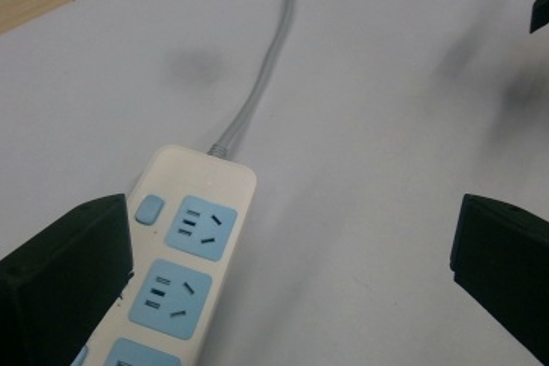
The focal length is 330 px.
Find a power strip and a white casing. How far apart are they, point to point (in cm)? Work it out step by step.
Power strip: pixel (189, 199), depth ≈ 20.4 cm
White casing: pixel (183, 173), depth ≈ 21.4 cm
Gap across the image ≈ 1.7 cm
Depth gap = 21.4 - 20.4 = 1.0 cm
Total distance = √(gap across the image² + depth gap²) = √(1.7² + 1.0²) = 2.0 cm
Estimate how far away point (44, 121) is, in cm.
25.9
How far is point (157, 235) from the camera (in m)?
0.190
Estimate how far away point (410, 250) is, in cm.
23.3
